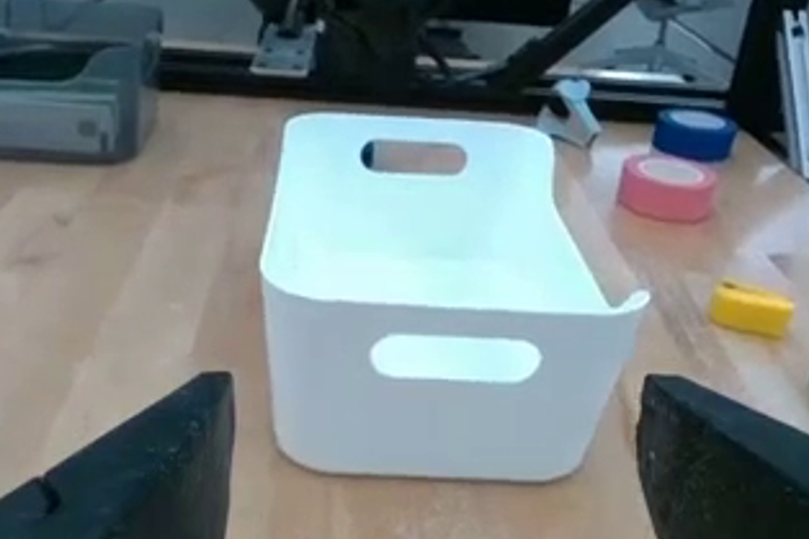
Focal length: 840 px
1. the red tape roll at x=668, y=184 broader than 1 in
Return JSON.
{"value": true}
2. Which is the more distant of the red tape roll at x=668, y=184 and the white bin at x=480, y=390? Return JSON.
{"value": "red tape roll"}
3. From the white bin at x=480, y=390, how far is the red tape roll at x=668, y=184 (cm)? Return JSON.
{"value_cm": 31.8}
